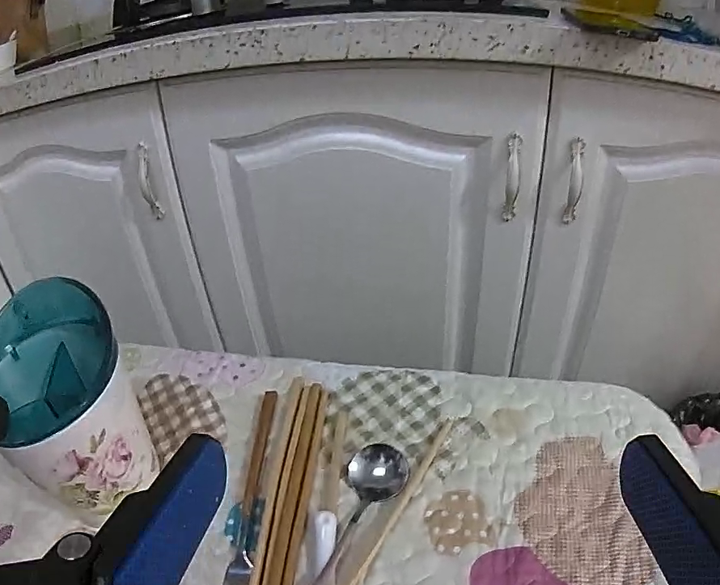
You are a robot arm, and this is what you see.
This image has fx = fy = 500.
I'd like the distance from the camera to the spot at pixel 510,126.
approx. 49.6 cm
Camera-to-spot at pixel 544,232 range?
approx. 56.8 cm
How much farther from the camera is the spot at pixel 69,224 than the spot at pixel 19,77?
approx. 14.3 cm
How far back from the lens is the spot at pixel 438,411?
approx. 37.4 cm
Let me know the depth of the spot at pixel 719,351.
approx. 63.8 cm
